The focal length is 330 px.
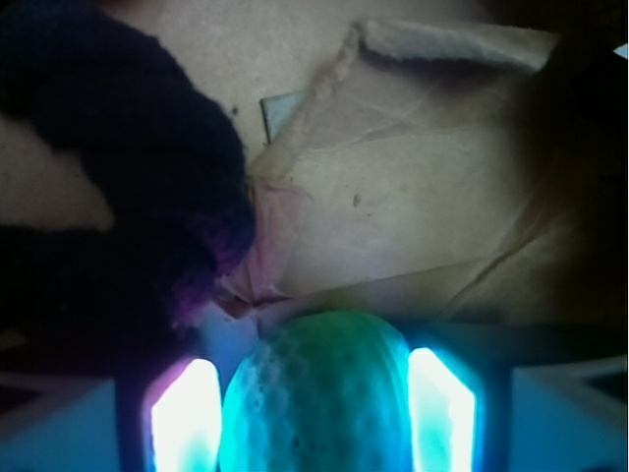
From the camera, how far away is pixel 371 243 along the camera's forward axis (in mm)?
65

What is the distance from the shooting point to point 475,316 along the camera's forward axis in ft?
0.236

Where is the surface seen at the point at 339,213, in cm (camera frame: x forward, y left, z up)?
(6.3, -0.8, 0.5)

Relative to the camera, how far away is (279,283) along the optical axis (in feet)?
0.205

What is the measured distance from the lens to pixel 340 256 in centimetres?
6.5

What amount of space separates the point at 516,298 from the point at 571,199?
0.025 meters

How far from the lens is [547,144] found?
0.216 feet

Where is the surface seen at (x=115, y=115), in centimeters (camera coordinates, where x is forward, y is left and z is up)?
(3.0, 1.8, 1.2)

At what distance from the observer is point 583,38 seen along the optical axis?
2.41 inches

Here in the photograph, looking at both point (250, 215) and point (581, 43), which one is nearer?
point (250, 215)

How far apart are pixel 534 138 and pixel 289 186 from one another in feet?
0.177

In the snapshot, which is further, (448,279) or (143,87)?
(448,279)

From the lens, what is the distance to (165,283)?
0.040 m

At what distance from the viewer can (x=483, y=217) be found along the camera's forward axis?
0.068m

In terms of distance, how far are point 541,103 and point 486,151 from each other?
17mm

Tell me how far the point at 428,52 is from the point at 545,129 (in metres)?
0.039

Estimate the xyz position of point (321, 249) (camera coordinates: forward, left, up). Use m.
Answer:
(0.063, -0.004, -0.002)

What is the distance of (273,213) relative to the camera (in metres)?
0.057

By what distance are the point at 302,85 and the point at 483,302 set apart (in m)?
0.060

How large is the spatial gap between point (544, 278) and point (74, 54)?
0.092 m
